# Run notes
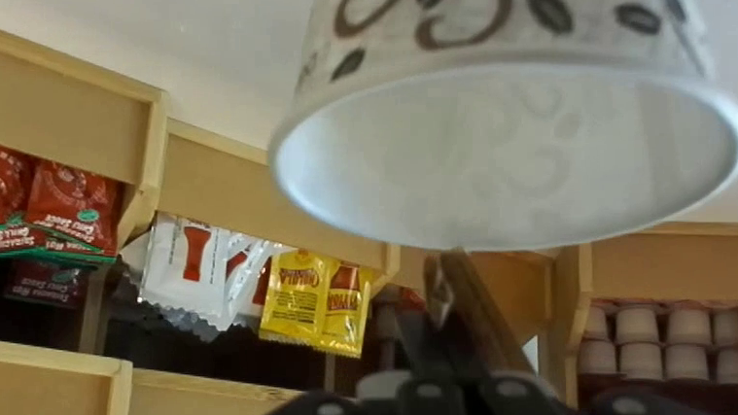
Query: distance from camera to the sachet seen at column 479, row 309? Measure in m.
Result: roughly 0.158 metres
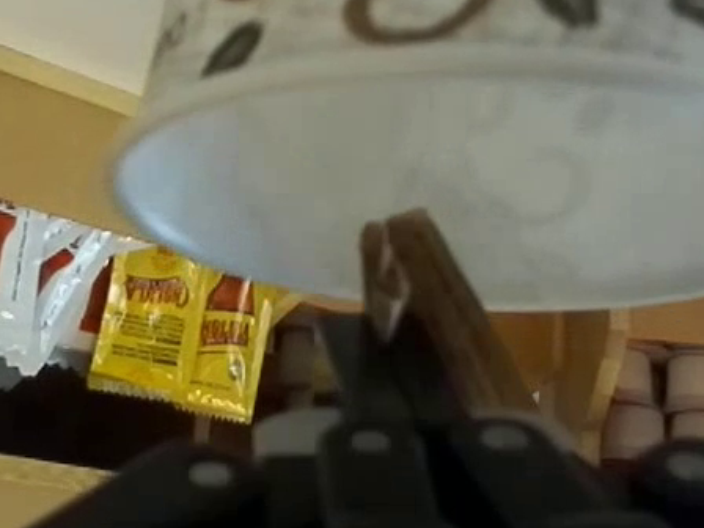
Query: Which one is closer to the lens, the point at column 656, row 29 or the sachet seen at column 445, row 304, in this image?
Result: the point at column 656, row 29
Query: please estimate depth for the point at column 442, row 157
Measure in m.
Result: roughly 0.177 metres
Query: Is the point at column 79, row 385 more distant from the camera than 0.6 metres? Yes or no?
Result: no
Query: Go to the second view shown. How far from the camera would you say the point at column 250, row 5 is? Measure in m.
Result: roughly 0.118 metres
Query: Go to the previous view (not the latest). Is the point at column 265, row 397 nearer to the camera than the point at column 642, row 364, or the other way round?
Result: the point at column 265, row 397
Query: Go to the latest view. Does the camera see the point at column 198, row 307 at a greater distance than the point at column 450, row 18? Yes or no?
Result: yes
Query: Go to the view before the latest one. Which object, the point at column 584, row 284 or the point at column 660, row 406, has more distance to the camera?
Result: the point at column 584, row 284
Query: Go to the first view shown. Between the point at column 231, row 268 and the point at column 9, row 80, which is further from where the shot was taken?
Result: the point at column 231, row 268
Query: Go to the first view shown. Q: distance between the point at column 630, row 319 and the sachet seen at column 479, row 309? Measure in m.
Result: roughly 0.401 metres
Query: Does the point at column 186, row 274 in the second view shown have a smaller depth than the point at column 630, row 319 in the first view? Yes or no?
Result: yes
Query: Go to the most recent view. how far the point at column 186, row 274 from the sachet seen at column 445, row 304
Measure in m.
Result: roughly 0.254 metres
